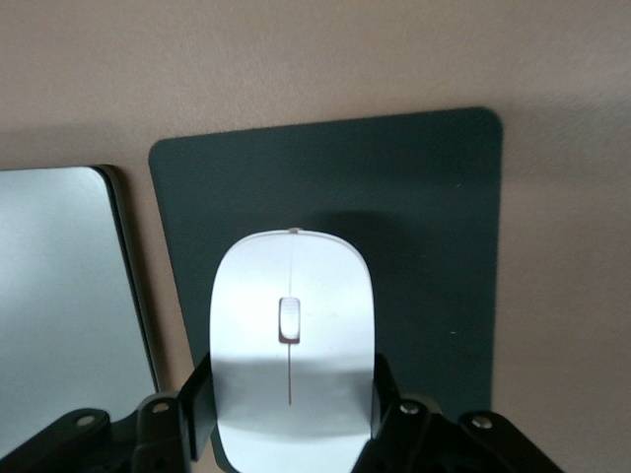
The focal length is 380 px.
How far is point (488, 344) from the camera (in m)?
0.195
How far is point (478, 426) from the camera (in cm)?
10.4
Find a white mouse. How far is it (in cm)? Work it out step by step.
Position in the image: (292, 312)
Edges: (210, 350), (374, 350)
Size in the image = 374 - 210 = 164 px
True size ~ 5.7 cm
Depth = focal length * true size / size in the image = 380 * 5.7 / 164 = 13.2 cm
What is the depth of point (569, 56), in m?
0.154
